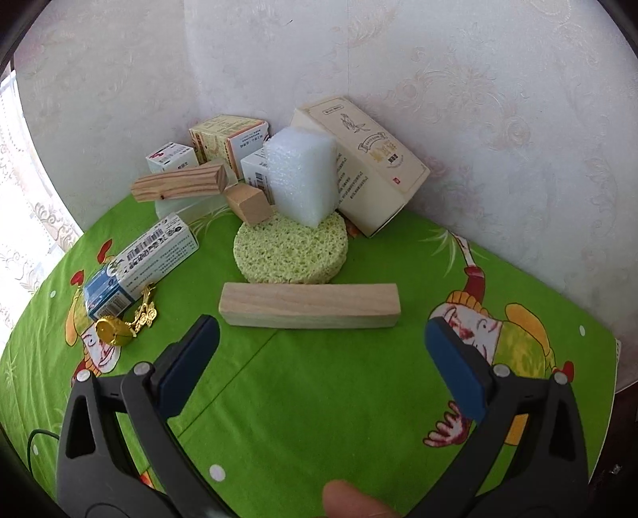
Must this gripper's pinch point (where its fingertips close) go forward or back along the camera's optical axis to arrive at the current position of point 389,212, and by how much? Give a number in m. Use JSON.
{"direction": "forward", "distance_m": 0.025}

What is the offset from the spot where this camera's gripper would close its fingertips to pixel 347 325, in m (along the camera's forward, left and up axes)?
(0.004, -0.013, -0.006)

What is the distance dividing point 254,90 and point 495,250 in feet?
0.923

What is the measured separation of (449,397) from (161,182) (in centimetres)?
26.2

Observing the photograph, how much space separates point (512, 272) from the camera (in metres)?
0.159

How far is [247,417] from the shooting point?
0.104m

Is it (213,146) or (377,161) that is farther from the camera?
(213,146)

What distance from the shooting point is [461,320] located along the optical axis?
13.7cm

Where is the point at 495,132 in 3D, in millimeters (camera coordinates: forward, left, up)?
(119, -114, 77)

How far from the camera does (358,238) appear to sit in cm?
18.5

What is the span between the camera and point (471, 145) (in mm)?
137

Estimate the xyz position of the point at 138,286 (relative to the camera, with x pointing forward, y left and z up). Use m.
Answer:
(0.143, 0.137, -0.028)

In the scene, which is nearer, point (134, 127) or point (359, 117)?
point (359, 117)

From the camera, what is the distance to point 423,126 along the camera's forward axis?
150 mm

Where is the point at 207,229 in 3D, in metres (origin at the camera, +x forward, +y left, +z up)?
(0.193, 0.098, 0.016)

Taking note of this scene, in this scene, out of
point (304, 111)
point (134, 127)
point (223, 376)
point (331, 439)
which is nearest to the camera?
point (331, 439)

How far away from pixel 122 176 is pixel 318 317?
29.8 cm

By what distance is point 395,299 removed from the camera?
128 mm

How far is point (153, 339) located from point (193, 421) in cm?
6.3

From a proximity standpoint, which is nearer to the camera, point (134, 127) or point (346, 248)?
point (346, 248)

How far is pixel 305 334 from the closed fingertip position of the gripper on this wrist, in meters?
0.019

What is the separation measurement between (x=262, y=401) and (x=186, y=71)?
0.364 meters

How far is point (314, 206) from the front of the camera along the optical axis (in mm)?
160

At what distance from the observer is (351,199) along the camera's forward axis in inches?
6.56

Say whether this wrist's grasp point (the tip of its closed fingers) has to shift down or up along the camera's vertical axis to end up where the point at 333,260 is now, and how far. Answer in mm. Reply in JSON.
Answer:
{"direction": "up", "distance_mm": 29}

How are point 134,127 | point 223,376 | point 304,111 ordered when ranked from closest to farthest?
point 223,376 → point 304,111 → point 134,127
